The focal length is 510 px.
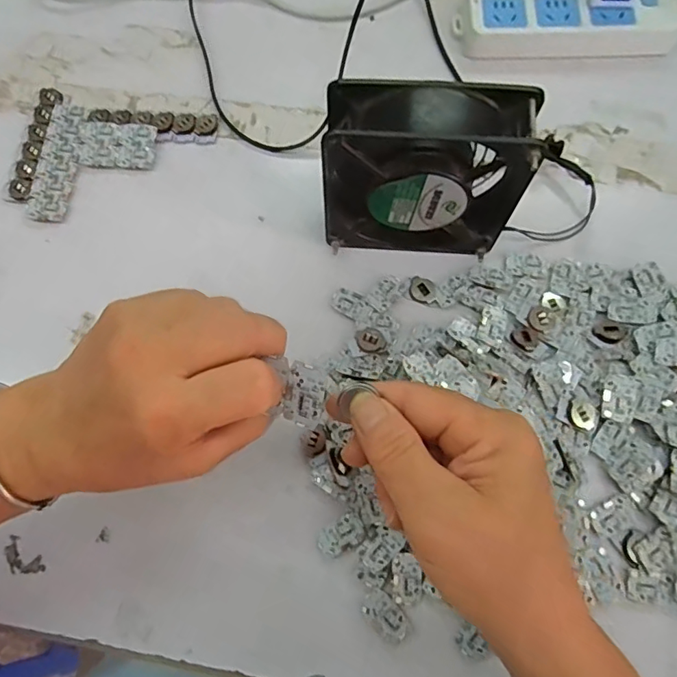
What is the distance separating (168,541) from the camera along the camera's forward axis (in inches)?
12.39

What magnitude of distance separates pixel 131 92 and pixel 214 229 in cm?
15.5

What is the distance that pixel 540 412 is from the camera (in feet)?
1.084

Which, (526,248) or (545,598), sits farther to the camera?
(526,248)

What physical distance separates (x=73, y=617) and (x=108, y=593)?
24 millimetres

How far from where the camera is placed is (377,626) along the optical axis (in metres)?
0.297

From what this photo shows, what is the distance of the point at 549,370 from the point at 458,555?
188mm

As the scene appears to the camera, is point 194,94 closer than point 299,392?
No

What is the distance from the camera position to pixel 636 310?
1.151 feet

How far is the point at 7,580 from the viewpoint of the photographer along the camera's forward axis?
0.308 meters

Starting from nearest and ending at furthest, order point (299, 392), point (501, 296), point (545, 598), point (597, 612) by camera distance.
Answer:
point (545, 598)
point (299, 392)
point (597, 612)
point (501, 296)

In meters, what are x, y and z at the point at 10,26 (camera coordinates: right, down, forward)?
(-0.299, -0.284, 0.453)

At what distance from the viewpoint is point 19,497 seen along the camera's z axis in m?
0.216

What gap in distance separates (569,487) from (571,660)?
0.142 meters

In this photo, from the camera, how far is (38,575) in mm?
310

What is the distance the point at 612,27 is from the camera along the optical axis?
1.344 ft

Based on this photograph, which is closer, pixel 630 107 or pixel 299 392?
pixel 299 392

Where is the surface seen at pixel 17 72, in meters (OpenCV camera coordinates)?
(-0.284, -0.234, 0.439)

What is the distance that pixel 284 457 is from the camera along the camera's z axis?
327 millimetres

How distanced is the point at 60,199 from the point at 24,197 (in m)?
0.028

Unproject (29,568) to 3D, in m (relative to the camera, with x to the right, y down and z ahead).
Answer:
(-0.195, 0.145, 0.310)

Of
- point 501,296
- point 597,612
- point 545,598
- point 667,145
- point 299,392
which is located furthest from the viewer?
point 667,145

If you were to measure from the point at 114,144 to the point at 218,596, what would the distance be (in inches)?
13.54
